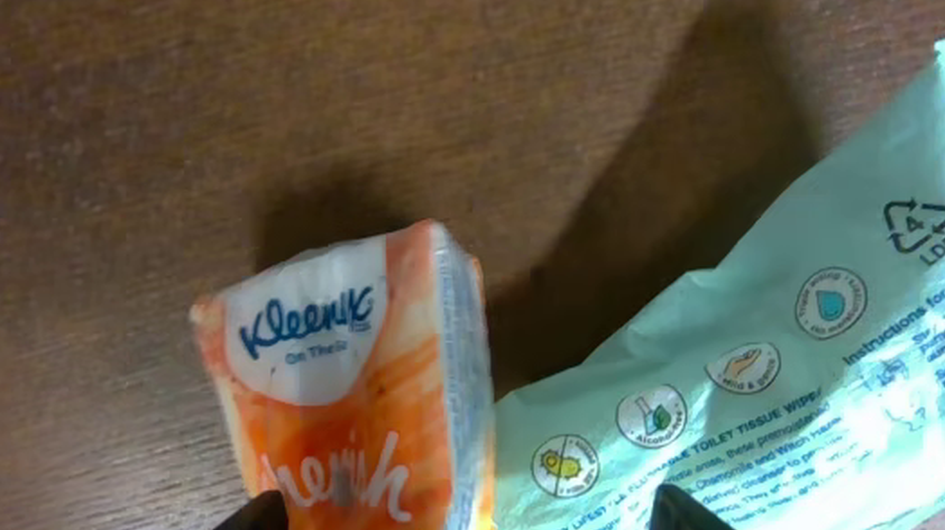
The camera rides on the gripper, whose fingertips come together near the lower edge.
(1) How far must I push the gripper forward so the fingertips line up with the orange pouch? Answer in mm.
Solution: 16 millimetres
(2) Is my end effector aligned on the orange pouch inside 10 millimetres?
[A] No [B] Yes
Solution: A
